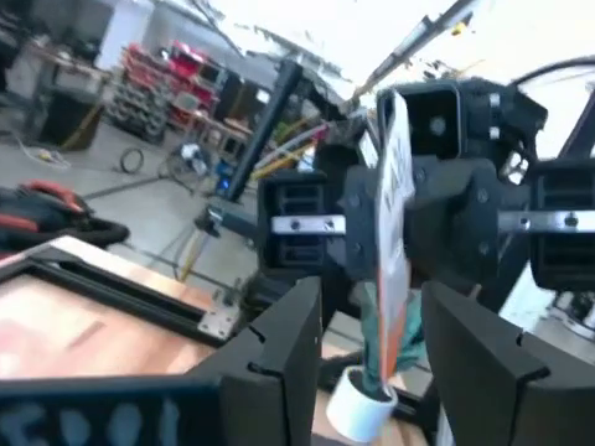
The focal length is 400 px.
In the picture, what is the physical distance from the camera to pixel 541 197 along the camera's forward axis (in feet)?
0.61

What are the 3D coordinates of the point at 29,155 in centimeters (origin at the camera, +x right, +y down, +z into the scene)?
(-233.5, -59.1, 376.8)

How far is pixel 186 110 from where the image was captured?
4993mm

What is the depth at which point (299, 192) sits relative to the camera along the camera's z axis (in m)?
0.23

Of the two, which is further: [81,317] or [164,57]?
[164,57]

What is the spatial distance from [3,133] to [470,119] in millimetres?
4555

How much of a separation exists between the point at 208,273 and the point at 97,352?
8.462ft

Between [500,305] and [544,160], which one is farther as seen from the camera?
[500,305]

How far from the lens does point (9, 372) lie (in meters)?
0.49

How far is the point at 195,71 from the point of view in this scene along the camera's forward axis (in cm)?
489.4

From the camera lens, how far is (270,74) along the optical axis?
4853 mm

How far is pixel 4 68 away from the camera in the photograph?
4.00 m

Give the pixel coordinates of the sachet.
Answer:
(389, 186)

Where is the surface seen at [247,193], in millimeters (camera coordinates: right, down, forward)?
(-135, -81, 1137)

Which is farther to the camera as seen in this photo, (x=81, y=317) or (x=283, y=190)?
(x=81, y=317)

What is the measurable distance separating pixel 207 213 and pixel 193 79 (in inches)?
168.52

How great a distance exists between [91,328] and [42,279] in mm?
140

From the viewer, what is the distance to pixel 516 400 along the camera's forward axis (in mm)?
58
